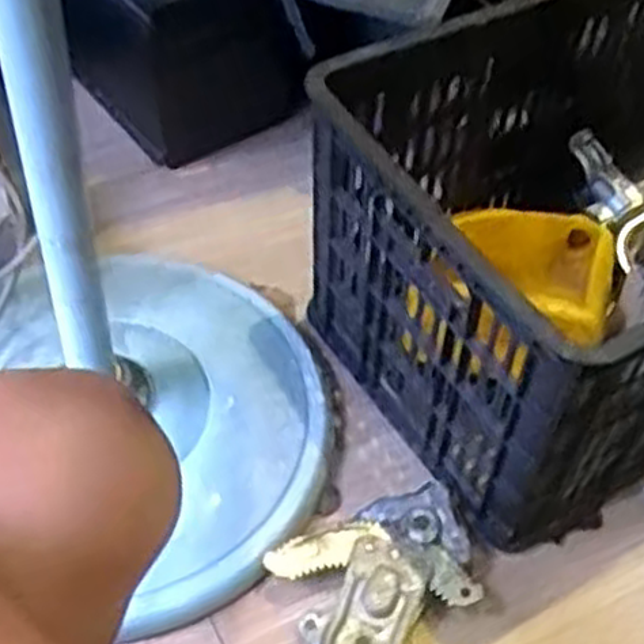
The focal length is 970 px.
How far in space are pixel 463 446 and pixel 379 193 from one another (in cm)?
22.1

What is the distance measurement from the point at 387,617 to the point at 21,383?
459mm

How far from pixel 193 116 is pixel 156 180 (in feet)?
0.356

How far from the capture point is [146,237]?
101.5cm

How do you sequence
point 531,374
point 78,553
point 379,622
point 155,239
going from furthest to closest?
1. point 155,239
2. point 379,622
3. point 531,374
4. point 78,553

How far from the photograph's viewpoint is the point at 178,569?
77.3 cm

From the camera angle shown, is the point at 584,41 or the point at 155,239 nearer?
the point at 584,41

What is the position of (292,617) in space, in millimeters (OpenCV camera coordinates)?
(-23, 235, 759)

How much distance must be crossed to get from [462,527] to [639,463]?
169mm

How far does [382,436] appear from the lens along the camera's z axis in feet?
2.882

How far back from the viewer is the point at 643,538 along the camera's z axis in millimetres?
813

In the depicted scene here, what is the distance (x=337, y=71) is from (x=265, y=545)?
377 millimetres

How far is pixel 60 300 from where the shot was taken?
71.0 cm

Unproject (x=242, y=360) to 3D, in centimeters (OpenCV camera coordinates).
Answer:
(-7.0, 3.6, 87.8)

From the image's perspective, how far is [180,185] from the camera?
1079 millimetres

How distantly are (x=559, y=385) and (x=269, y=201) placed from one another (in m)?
0.500

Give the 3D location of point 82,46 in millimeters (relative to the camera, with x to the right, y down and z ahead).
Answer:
(-245, -282, 1055)

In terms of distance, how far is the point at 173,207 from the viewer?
1.062 metres

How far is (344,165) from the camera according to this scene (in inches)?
30.45

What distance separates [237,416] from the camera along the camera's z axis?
33.03 inches

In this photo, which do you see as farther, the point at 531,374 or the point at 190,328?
the point at 190,328

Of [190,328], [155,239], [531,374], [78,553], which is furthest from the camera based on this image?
[155,239]

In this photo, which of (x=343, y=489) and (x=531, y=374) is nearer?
(x=531, y=374)
